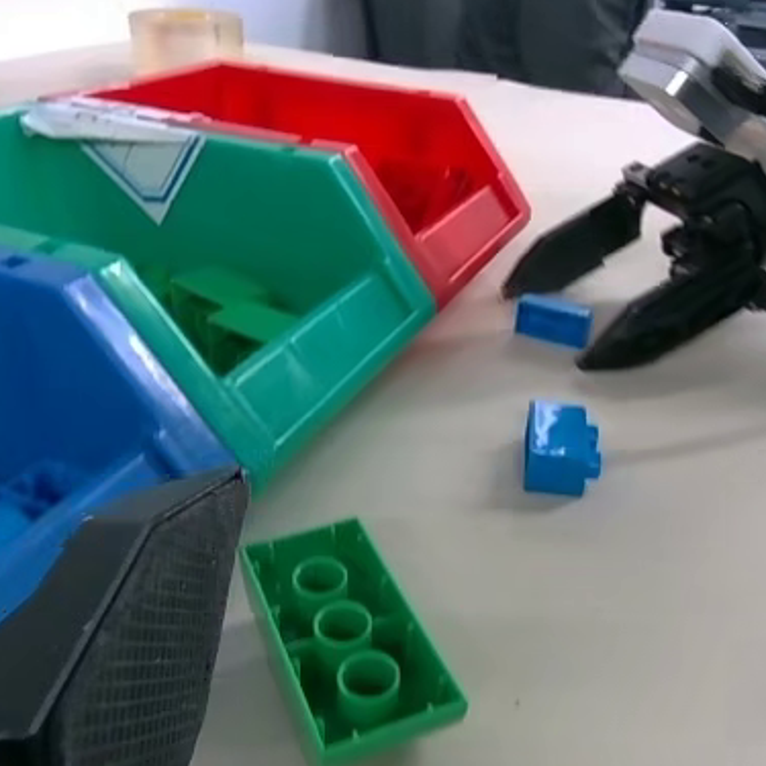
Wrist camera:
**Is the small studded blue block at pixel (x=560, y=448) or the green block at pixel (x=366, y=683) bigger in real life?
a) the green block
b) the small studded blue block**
a

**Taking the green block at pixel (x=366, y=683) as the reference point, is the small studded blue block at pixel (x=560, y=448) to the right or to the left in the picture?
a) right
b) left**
a

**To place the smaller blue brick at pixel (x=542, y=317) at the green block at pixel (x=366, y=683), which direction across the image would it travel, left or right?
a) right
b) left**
b

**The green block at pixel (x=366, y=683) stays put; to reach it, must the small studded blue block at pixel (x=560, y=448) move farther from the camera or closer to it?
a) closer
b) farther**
a

